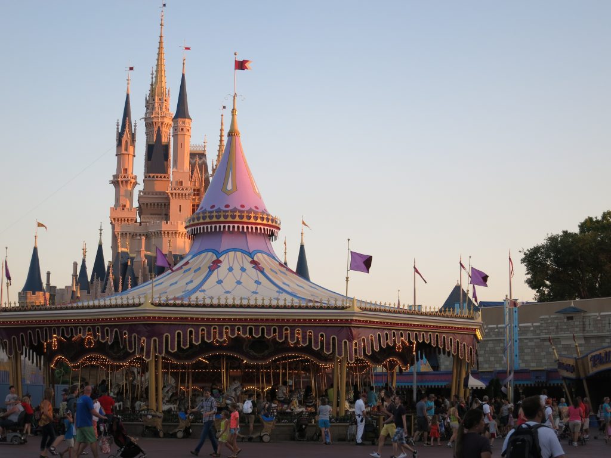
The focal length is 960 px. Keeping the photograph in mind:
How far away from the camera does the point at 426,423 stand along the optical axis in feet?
81.8

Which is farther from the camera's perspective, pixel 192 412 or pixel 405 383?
pixel 405 383

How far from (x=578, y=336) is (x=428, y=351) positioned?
49.9 ft

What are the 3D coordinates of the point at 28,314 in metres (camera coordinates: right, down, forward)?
(-7.57, 2.34, 26.17)

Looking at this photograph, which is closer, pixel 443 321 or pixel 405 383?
pixel 443 321

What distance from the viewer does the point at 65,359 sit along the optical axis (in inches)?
1118

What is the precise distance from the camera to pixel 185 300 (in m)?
26.1

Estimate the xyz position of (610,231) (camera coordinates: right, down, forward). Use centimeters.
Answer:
(1897, 13, 5953)

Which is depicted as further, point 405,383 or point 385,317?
point 405,383

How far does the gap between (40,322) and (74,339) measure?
5.93 feet

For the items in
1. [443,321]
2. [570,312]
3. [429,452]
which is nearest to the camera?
[429,452]

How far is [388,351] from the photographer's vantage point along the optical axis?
2964 cm

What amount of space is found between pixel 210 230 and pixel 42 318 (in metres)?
6.16

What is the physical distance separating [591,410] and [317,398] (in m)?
14.6

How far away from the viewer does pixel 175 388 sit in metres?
27.9

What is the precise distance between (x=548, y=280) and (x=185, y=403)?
40.2 metres

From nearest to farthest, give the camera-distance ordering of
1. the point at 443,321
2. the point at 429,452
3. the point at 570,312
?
the point at 429,452 < the point at 443,321 < the point at 570,312

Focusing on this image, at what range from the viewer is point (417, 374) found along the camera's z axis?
50875 mm

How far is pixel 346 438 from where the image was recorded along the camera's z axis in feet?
81.5

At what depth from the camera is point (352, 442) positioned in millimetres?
24547

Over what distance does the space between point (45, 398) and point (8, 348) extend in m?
9.14

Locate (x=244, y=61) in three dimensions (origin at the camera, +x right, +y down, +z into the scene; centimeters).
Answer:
(-208, -576, 3288)

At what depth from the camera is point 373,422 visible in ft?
80.8
